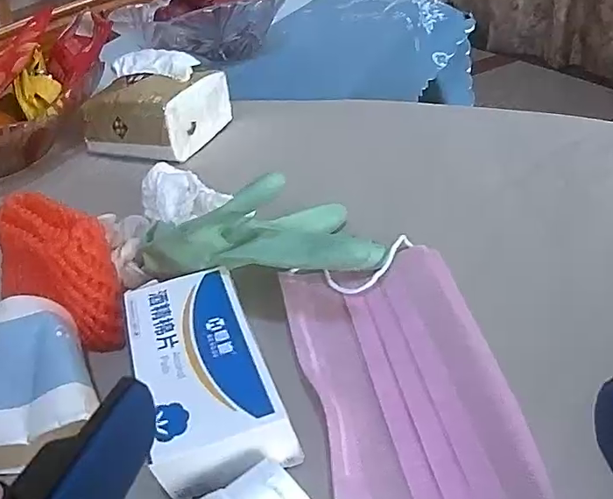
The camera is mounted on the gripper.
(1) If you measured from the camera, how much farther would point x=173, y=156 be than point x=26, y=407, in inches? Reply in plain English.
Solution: Just about 8.9 in.
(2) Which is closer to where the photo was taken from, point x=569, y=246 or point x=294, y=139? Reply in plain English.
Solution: Point x=569, y=246.
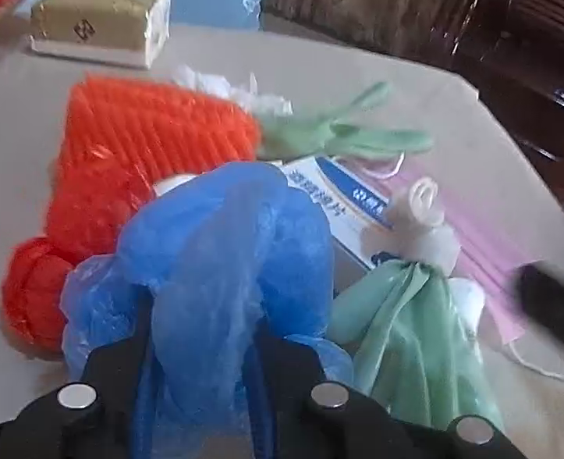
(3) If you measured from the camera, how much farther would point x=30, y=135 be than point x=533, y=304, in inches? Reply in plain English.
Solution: Just about 6.1 in.
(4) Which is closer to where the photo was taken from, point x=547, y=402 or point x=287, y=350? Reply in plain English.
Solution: Point x=287, y=350.
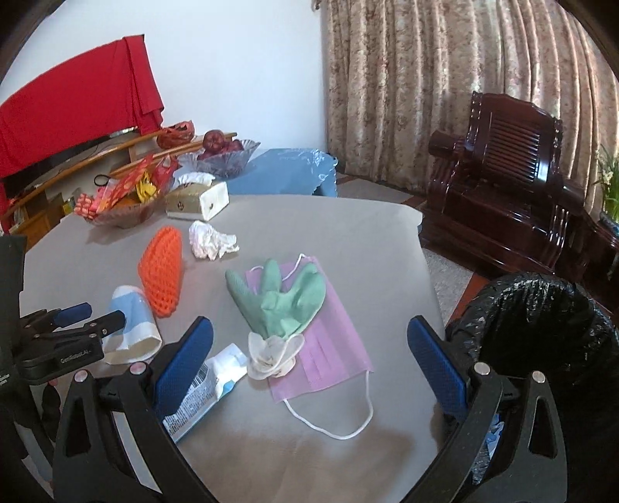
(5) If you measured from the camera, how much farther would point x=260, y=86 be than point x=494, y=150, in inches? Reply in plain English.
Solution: Just about 22.4 in.
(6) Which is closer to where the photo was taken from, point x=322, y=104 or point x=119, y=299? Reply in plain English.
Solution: Point x=119, y=299.
